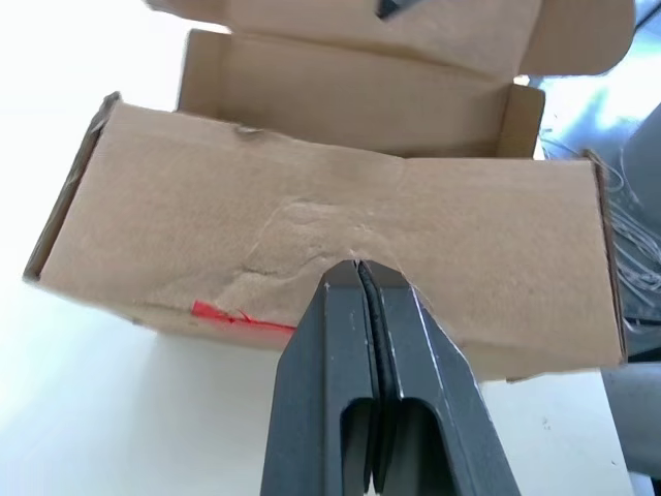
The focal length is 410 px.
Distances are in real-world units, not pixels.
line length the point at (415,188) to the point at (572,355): 61 mm
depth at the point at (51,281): 108 mm
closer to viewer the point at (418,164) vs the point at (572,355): The point at (572,355)
